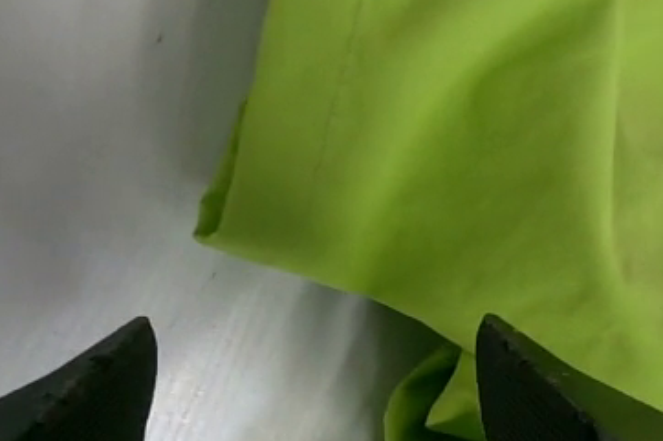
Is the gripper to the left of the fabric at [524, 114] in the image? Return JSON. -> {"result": true}
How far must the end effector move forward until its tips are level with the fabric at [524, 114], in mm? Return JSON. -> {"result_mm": 41}
